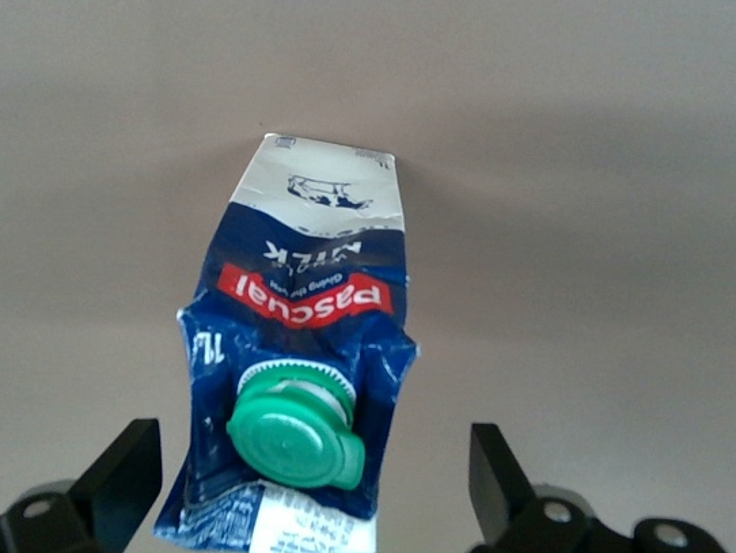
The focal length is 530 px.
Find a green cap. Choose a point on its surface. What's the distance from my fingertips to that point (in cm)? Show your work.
Where the fingertips would meet: at (320, 435), depth ≈ 16.4 cm
Green cap: at (289, 425), depth ≈ 12.5 cm
Ahead = object depth − fingertip depth = 12.5 − 16.4 = -3.9 cm
Right of the fingertips ≈ -0.5 cm
Down from the fingertips ≈ -1.6 cm
Distance = √(ahead² + right² + down²) = √((-3.9)² + (-0.5)² + (-1.6)²) = 4.2 cm
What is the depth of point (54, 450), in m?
0.396
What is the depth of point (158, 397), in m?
0.373
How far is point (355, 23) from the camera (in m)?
0.269
